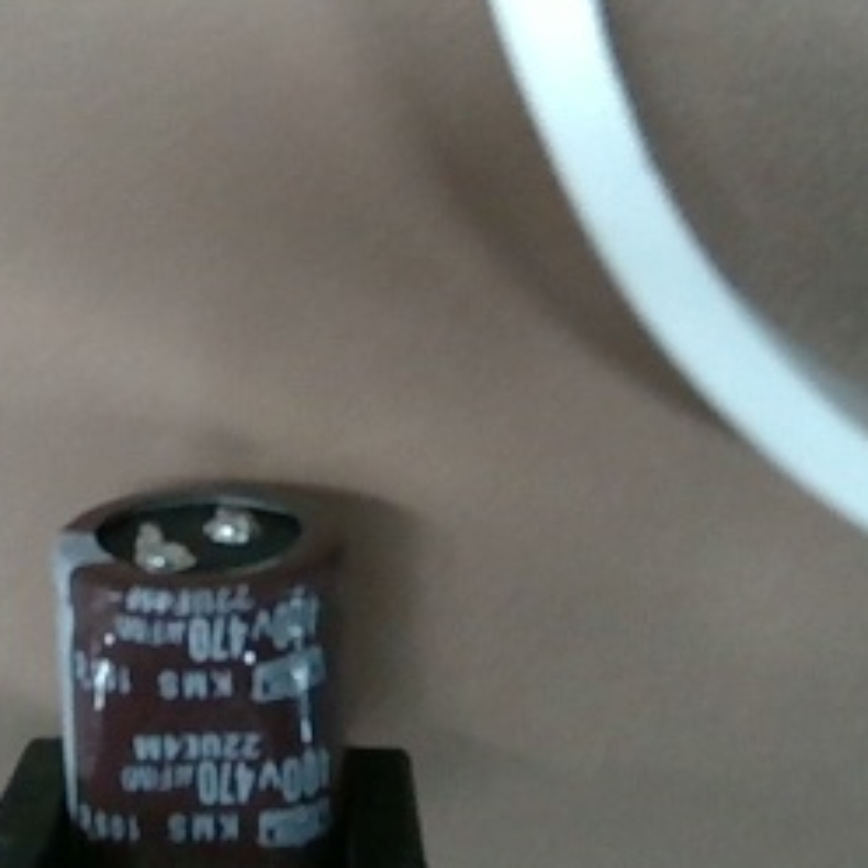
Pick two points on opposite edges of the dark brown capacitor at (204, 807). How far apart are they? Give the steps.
Physical span ≈ 2.8 cm
Endpoints: (68, 810), (338, 806)
Apparent span = √((338 - 68)² + (810 - 806)²) = 270 px
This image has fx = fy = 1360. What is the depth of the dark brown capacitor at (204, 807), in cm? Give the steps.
Distance = focal length · physical span / apparent span = 1360 · 2.8 / 270 = 14.1 cm
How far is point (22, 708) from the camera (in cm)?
16.9
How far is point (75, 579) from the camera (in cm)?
13.6
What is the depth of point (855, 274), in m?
0.141
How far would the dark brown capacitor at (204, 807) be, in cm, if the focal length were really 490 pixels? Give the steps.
Distance = focal length · physical span / apparent span = 490 · 2.8 / 270 = 5.1 cm
